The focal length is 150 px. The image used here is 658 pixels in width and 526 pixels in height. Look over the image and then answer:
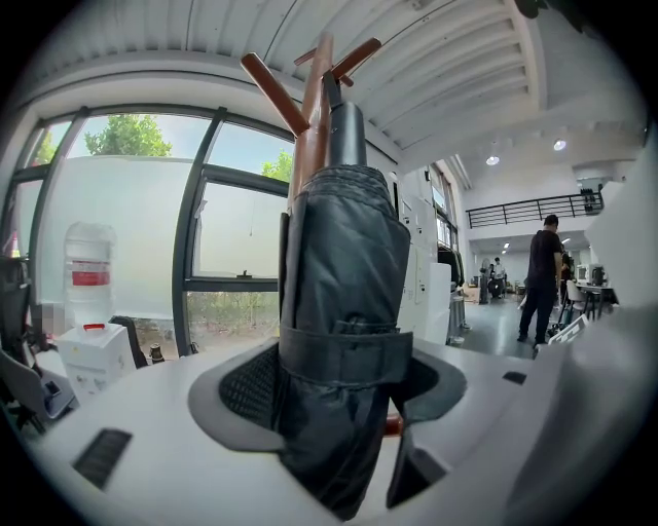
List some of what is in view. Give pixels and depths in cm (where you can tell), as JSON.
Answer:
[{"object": "umbrella", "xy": [343, 246], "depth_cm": 7.4}, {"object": "coat stand", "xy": [309, 113]}]

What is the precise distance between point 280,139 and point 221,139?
0.562 meters

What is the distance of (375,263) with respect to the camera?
74 millimetres

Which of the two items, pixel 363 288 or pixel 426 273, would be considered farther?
pixel 426 273

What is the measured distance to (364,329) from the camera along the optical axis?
0.069 metres

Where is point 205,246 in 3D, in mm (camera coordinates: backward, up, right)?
(-925, 123, -884)

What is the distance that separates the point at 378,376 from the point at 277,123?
6.115 feet

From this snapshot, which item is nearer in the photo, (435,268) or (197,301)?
(197,301)

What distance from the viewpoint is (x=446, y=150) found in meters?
1.312

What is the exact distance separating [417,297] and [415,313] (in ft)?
0.428

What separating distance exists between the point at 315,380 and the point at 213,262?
1.216m

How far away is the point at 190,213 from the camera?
0.821 m

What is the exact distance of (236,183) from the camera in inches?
40.01

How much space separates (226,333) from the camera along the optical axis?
99.5cm

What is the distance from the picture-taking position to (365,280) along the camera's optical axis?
0.238 feet

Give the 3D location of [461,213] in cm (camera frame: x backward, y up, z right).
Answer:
(-428.6, 174.1, 452.8)

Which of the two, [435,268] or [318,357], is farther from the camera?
[435,268]

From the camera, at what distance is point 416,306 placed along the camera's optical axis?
3.595 feet
